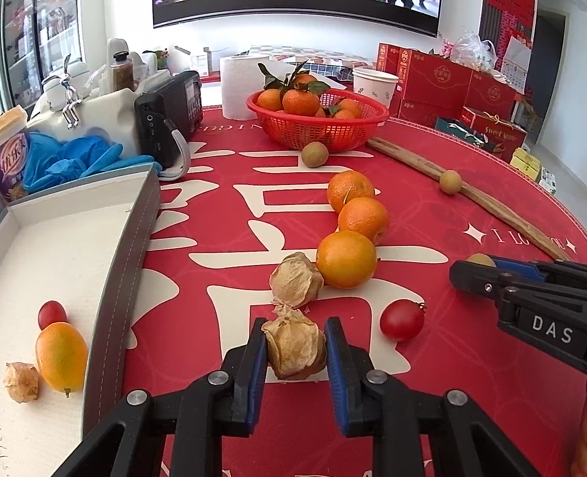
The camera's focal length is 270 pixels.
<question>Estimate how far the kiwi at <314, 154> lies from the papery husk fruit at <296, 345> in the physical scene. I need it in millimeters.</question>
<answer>That's roughly 203 millimeters.</answer>
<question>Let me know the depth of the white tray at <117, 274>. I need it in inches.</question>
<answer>It's 5.0 inches away.</answer>
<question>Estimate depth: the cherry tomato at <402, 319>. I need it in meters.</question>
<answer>It's 0.128 meters away.</answer>
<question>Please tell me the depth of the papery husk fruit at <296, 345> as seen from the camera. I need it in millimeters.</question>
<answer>Approximately 100 millimeters.</answer>
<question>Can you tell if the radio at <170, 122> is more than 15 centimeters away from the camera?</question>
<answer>Yes.</answer>
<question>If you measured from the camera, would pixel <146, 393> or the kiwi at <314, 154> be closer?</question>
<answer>Pixel <146, 393> is closest.</answer>
